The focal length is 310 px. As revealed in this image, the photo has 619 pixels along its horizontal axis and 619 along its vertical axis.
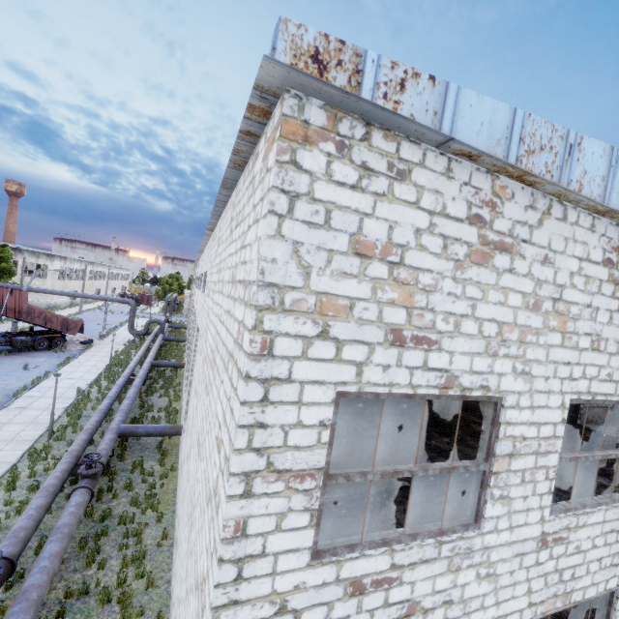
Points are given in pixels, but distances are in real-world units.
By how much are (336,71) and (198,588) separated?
6502 millimetres

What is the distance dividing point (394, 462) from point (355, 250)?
7.45 m

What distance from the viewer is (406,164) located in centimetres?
372

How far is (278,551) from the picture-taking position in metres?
3.55

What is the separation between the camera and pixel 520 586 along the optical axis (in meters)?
5.26

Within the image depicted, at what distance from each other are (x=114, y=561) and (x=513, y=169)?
1411cm

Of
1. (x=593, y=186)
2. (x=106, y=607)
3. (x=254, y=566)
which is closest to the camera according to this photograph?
(x=254, y=566)

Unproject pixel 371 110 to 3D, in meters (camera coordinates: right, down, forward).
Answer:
(0.67, -2.12, 3.30)

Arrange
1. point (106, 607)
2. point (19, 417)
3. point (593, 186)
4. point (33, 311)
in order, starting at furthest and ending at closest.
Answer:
point (33, 311) → point (19, 417) → point (106, 607) → point (593, 186)

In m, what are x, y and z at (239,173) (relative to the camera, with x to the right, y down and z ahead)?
(-1.29, -2.50, 5.70)

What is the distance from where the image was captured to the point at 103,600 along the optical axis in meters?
8.29

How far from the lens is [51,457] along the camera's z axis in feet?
45.7

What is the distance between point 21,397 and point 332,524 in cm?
2335

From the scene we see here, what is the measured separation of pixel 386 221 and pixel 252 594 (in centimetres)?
453

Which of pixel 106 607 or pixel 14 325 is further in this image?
pixel 14 325

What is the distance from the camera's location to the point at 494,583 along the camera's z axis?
5.00m

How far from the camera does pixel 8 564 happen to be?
7801 millimetres

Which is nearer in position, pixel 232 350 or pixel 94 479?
pixel 232 350

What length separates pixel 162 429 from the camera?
627 inches

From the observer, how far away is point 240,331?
3.78 m

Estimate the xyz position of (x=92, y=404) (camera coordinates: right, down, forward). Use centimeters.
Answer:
(-1414, 620, 2016)

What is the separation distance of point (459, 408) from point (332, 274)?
14349 millimetres

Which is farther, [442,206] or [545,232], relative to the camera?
[545,232]
